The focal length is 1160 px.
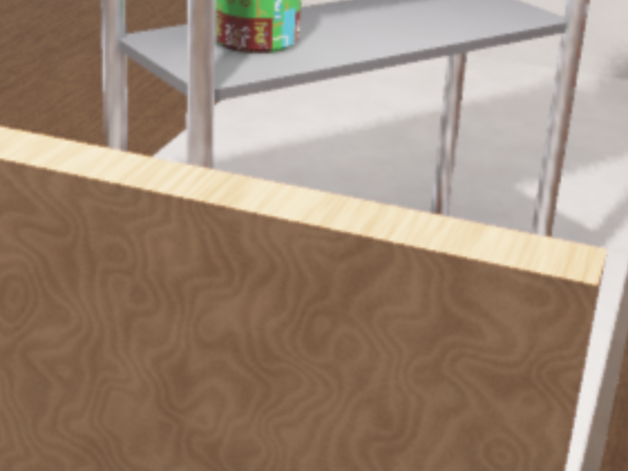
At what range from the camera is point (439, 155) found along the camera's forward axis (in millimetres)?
1273

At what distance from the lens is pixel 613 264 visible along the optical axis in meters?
1.341

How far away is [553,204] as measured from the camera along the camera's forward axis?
3.803 feet

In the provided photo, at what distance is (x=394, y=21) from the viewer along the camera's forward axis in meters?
1.054

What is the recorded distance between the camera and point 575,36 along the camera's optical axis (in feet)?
3.534

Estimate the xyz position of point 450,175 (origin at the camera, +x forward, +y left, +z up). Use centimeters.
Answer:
(128.2, -14.9, 6.7)

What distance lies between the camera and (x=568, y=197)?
1492mm

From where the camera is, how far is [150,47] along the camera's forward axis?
957 mm

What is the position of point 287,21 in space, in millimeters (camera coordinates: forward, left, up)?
(948, 22, 177)

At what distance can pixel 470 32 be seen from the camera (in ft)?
3.395

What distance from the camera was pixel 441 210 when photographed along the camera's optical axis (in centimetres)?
130.0
